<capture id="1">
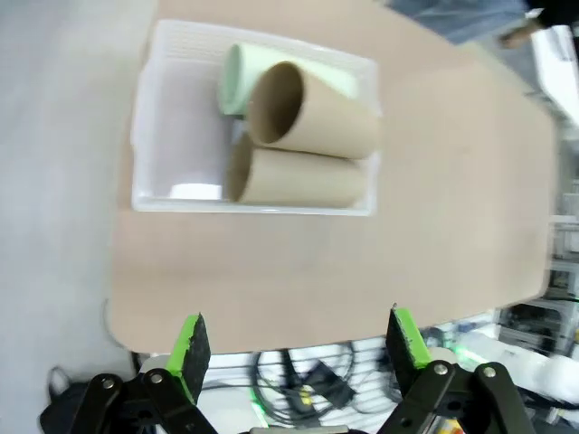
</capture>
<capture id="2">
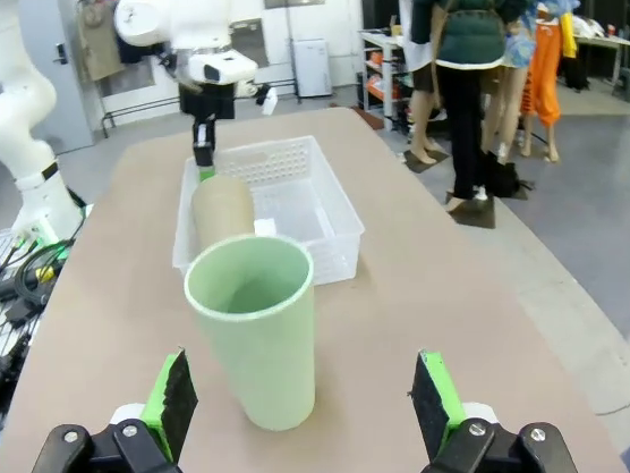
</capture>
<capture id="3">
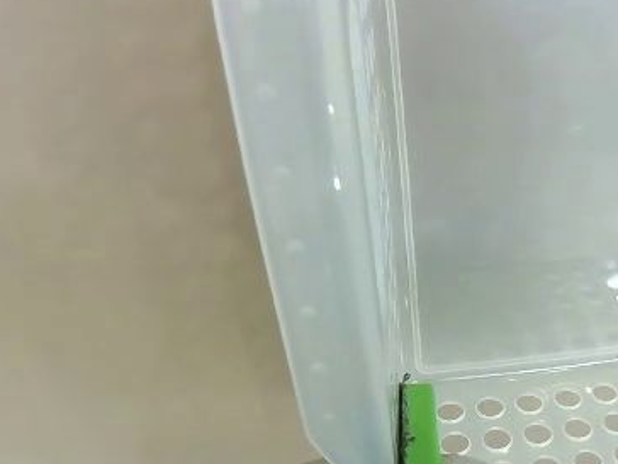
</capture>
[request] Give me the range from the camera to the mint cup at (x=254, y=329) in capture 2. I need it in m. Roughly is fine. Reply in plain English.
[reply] About 0.24 m from the camera.
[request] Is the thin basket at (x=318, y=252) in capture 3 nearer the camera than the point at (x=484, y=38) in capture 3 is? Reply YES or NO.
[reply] YES
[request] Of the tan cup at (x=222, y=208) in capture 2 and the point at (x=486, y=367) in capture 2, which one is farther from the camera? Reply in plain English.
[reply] The tan cup at (x=222, y=208) in capture 2 is deeper.
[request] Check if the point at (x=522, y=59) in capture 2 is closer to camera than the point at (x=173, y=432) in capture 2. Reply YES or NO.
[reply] NO
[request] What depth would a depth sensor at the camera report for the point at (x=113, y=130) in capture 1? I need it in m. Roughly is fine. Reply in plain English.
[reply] Close to 1.10 m.
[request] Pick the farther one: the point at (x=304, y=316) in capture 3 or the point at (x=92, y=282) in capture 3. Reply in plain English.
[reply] The point at (x=92, y=282) in capture 3.
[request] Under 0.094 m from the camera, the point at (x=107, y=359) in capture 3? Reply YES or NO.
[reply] NO
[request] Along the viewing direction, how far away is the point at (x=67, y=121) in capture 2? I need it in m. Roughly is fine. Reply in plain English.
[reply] 3.28 m or so.
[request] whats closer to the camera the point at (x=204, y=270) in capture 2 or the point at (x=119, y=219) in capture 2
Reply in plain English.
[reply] That would be the point at (x=204, y=270) in capture 2.
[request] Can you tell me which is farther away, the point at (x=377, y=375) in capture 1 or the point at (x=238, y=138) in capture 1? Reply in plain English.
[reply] I'd go with the point at (x=377, y=375) in capture 1.
